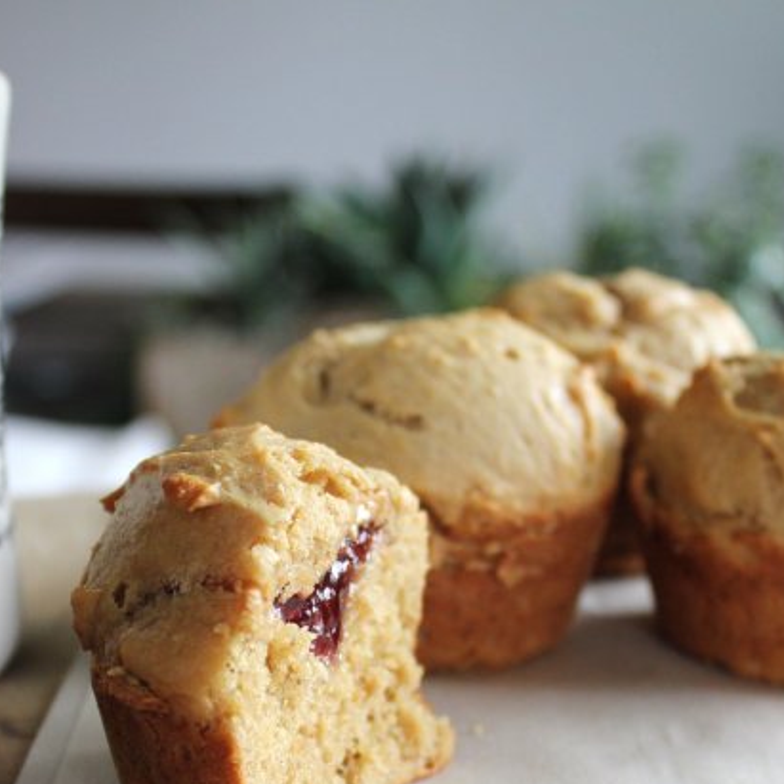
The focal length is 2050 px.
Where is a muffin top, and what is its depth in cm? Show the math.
Pixel: (449, 412)
Edge pixels: (266, 374), (617, 451)
Apparent span = √((617 - 266)² + (451 - 374)²) = 359 px
Actual span ≈ 6.1 cm
Depth = focal length × actual span / apparent span = 2050 × 6.1 / 359 = 34.8 cm
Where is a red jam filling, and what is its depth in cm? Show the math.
Pixel: (329, 596)
Edge pixels: (311, 649), (369, 525)
Apparent span = √((369 - 311)² + (649 - 525)²) = 137 px
Actual span ≈ 2.0 cm
Depth = focal length × actual span / apparent span = 2050 × 2.0 / 137 = 29.9 cm
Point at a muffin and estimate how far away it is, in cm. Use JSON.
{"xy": [260, 651], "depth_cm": 28.3}
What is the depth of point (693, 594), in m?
0.363
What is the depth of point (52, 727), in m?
0.333
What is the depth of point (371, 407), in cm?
34.5
